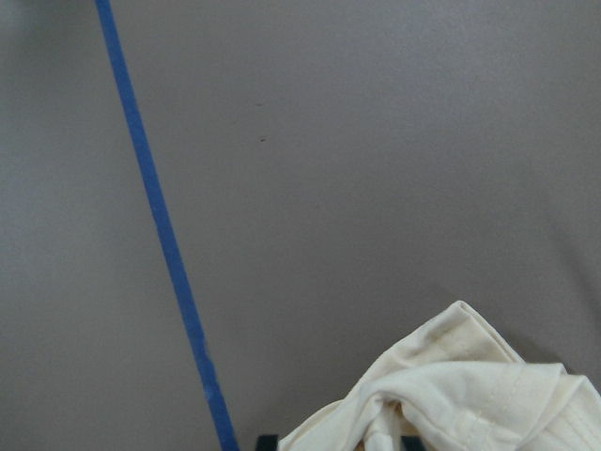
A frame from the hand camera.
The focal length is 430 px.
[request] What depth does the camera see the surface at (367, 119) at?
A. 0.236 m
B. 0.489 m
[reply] A
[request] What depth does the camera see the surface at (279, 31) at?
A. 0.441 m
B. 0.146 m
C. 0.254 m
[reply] C
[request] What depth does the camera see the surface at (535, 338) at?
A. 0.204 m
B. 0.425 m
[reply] A
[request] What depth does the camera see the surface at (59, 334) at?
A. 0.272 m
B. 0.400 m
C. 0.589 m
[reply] A
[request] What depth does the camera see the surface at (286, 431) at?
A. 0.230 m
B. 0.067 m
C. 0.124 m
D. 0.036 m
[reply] A
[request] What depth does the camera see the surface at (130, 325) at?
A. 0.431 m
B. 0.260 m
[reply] B
